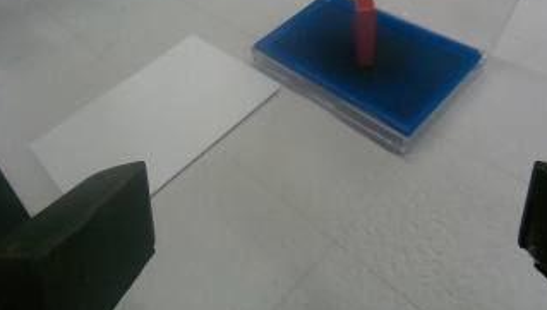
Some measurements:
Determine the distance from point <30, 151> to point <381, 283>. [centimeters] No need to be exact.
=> 25
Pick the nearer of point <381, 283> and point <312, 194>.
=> point <381, 283>
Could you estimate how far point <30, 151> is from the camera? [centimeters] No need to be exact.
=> 28
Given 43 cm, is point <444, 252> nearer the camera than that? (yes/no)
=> Yes
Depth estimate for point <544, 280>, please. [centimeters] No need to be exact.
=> 16
